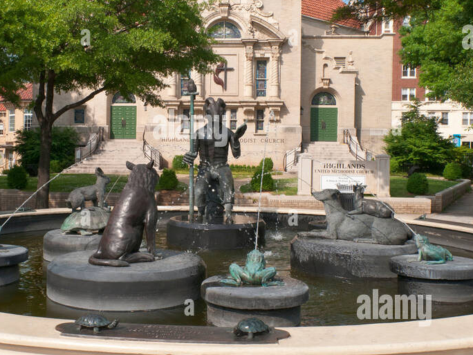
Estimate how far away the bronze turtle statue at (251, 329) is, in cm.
447.7
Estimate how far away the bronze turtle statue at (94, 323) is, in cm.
460.5
